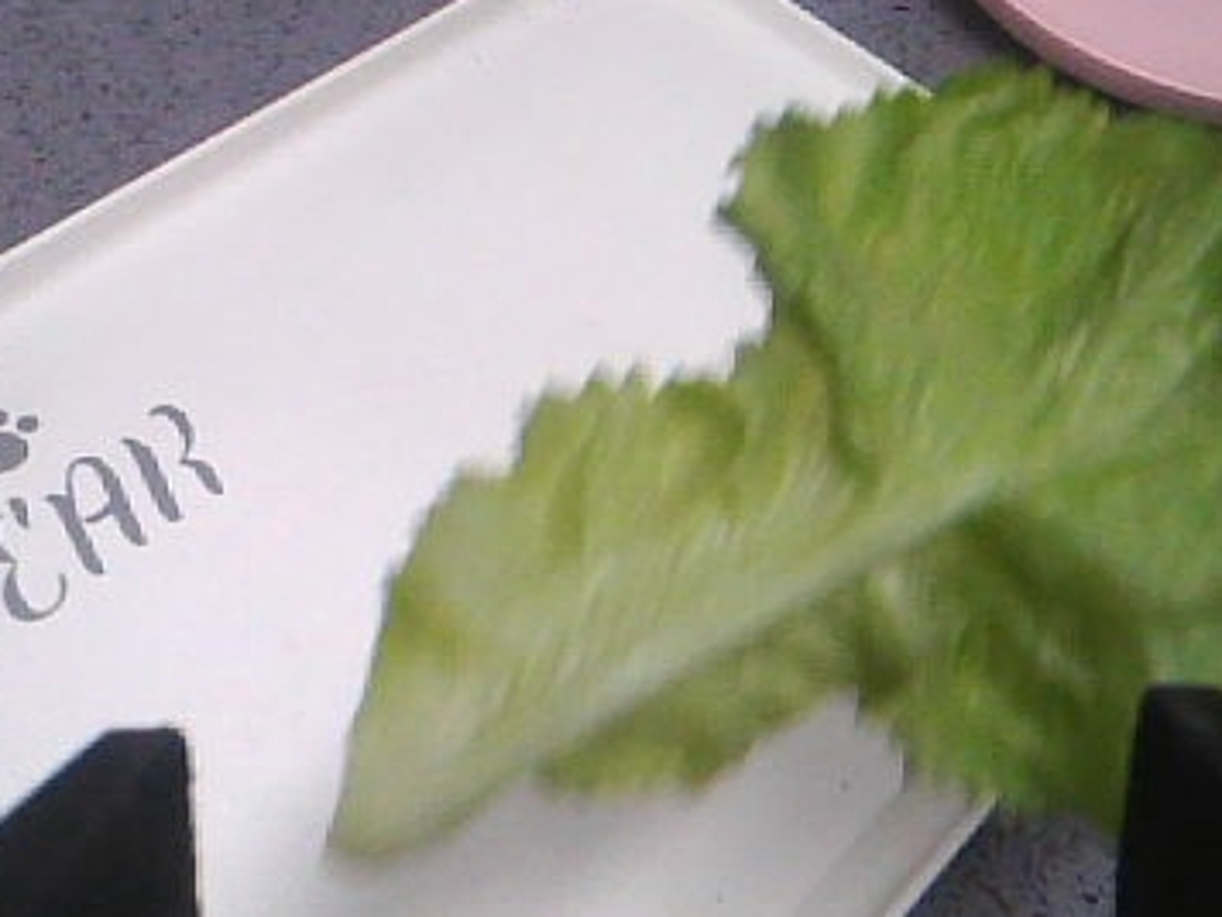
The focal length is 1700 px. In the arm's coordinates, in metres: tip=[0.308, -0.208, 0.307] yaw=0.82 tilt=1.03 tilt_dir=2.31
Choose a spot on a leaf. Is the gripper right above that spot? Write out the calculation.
Leaf: pixel (966, 479)
Going straight down, the gripper lands: below the image
Error right in the image ≈ 0.048 m
Error up in the image ≈ 0.069 m
Image right, in the arm's axes = (cos(yaw), sin(yaw)) = (cos(0.82), sin(0.82)) = (0.682, 0.731)
Image up, in the arm's axes = (-sin(yaw), cos(yaw)) = (-0.731, 0.682)
Move = error right × image right + error up × image up = 0.048 × (0.682, 0.731) + 0.069 × (-0.731, 0.682) = (-0.018, 0.082) m
Target = tip + move = (0.308, -0.208) + (-0.018, 0.082) = (0.290, -0.126) m
Distance to move = √((-0.018)² + 0.082²) = 0.084 m
Lined up (within 0.02 m)? 0.084 ≥ 0.02, so no
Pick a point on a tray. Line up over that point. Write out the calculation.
Tray: pixel (142, 331)
Going straight down, the gripper lands: below the image
Error right in the image ≈ -0.092 m
Error up in the image ≈ 0.225 m
Image right, in the arm's axes = (cos(yaw), sin(yaw)) = (cos(0.82), sin(0.82)) = (0.682, 0.731)
Image up, in the arm's axes = (-sin(yaw), cos(yaw)) = (-0.731, 0.682)
Move = error right × image right + error up × image up = -0.092 × (0.682, 0.731) + 0.225 × (-0.731, 0.682) = (-0.227, 0.086) m
Target = tip + move = (0.308, -0.208) + (-0.227, 0.086) = (0.081, -0.122) m
Distance to move = √((-0.227)² + 0.086²) = 0.243 m
Lined up to begin with (within 0.02 m)? 0.243 ≥ 0.02, so no
